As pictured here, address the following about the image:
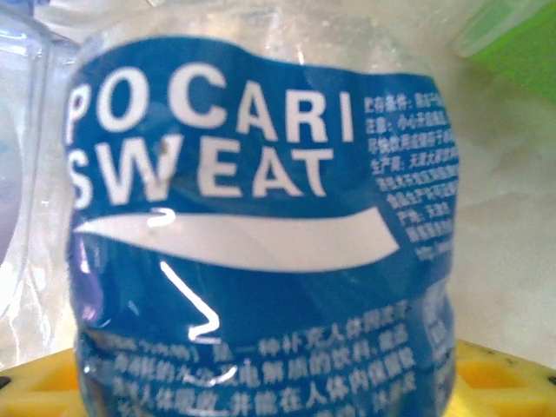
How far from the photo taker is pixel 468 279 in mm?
92

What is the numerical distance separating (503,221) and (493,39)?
0.153ft

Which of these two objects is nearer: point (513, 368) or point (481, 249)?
point (513, 368)

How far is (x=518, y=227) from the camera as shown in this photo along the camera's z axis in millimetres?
90

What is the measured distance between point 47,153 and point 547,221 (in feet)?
0.467

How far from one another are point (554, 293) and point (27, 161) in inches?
6.06

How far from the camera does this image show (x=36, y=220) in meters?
0.106

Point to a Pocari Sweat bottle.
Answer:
[253,218]

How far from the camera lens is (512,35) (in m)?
0.083

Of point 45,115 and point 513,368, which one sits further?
point 45,115

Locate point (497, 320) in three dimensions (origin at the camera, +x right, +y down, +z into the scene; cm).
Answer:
(6.0, 3.0, 9.3)

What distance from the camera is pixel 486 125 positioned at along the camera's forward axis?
8.8 cm

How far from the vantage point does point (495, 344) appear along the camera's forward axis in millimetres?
94

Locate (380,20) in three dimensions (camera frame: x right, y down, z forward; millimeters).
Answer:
(26, -49, 86)

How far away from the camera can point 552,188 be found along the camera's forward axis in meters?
0.088

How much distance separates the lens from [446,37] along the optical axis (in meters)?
0.086
